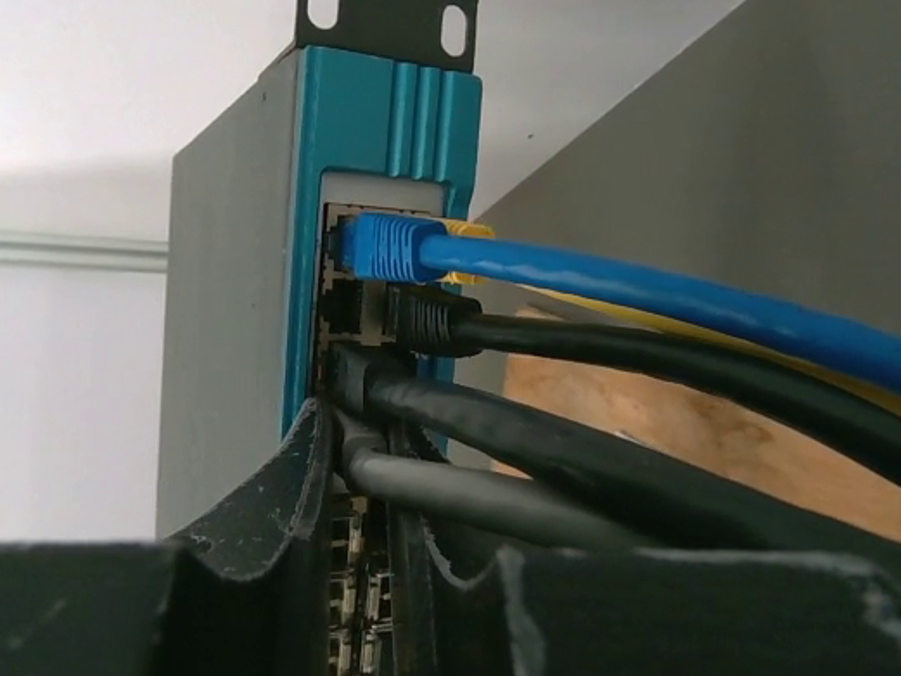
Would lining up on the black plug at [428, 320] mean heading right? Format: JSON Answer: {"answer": true}
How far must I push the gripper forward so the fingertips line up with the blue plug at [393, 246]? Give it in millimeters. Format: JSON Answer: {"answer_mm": 10}
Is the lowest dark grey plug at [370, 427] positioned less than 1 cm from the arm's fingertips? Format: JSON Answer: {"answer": false}
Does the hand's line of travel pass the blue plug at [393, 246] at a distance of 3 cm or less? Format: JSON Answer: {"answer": false}
